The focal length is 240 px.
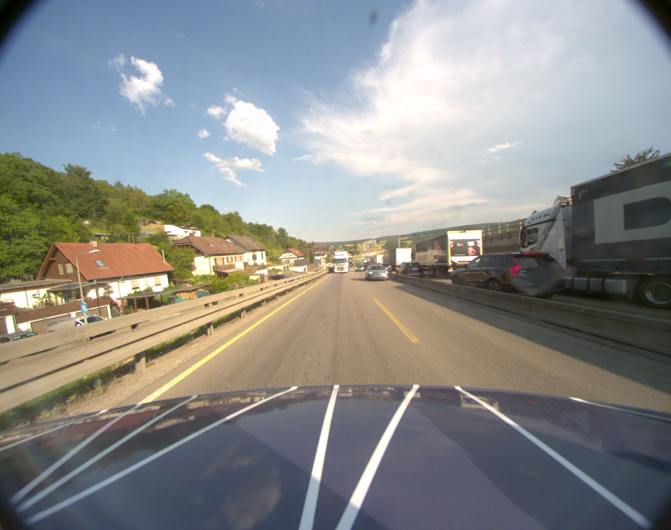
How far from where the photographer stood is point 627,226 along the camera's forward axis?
6876 millimetres

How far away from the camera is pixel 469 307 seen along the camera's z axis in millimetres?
8267

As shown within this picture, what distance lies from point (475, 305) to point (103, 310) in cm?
3568

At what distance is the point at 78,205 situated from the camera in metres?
60.9

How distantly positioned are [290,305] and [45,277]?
38205 mm

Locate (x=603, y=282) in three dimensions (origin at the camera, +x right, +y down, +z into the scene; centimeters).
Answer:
(857, 49, 759)

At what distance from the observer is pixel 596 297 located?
7.89m

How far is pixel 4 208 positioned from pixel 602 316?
51.6 metres

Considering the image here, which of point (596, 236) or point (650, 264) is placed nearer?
point (650, 264)

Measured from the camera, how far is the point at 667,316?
20.3 feet

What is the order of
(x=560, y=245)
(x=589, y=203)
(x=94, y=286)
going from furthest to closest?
(x=94, y=286), (x=560, y=245), (x=589, y=203)

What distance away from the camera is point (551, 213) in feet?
31.0

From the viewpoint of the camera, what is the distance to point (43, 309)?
21.6 m

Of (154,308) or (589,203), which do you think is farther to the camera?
(154,308)

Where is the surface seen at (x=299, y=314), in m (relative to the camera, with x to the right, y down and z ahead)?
(-1.29, 1.62, 8.10)

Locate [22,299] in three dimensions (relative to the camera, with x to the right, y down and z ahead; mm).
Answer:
(-32377, 3280, 24233)

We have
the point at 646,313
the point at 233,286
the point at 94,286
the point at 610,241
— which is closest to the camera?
the point at 646,313

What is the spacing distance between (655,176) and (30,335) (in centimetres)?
3490

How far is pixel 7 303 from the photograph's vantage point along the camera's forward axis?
20.0 meters

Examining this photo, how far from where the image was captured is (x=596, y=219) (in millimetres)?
7717

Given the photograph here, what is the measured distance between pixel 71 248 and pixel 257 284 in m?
26.3

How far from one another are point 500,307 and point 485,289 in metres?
2.30
